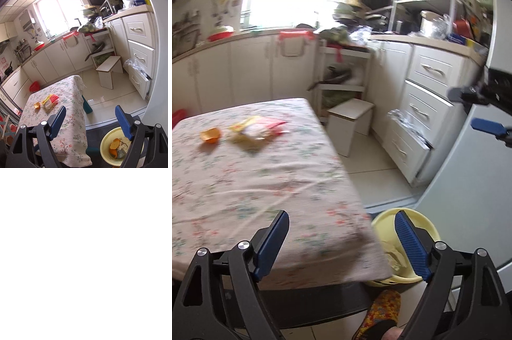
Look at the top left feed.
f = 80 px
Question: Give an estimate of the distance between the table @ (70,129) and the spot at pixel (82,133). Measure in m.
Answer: 0.084 m.

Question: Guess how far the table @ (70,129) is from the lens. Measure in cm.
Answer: 25.4 cm.

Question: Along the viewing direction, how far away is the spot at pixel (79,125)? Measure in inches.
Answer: 12.5 in.

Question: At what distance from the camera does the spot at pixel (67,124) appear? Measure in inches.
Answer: 10.8 in.

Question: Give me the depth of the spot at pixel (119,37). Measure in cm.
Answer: 67.4 cm.

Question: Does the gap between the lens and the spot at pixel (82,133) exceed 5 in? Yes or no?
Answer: Yes.

